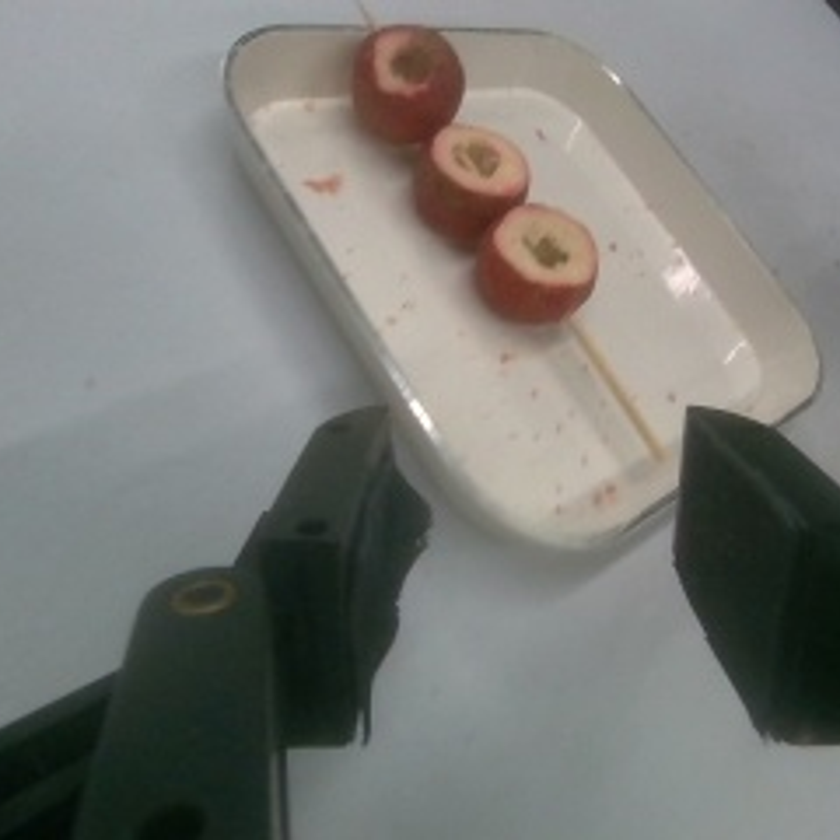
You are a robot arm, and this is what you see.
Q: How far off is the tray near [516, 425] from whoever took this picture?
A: around 18.5 centimetres
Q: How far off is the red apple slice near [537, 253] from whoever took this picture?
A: around 19.0 centimetres
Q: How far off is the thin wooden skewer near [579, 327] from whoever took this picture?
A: around 21.1 centimetres
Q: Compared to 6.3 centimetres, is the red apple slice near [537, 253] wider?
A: nope
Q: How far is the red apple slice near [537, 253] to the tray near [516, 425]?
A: around 4.4 centimetres
